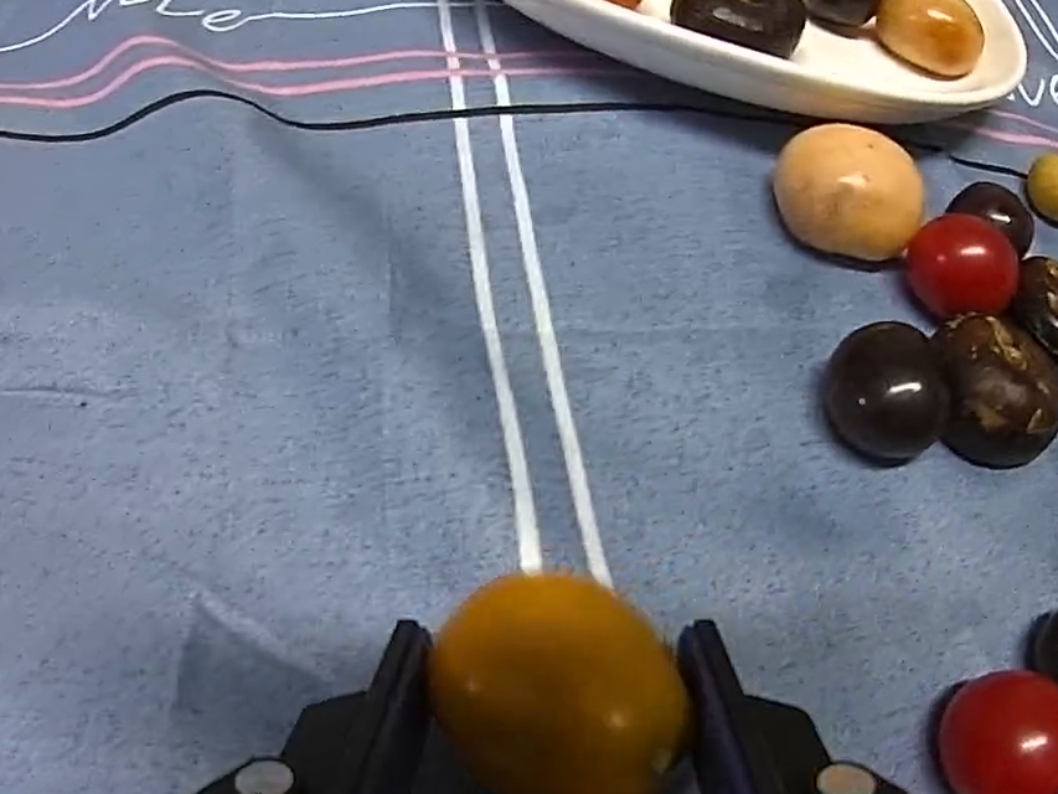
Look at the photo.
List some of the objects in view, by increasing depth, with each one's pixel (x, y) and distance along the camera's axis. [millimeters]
dark brown fruit: [886, 395]; 159 mm
red tomato: [958, 263]; 182 mm
dark brown fruit: [1006, 210]; 198 mm

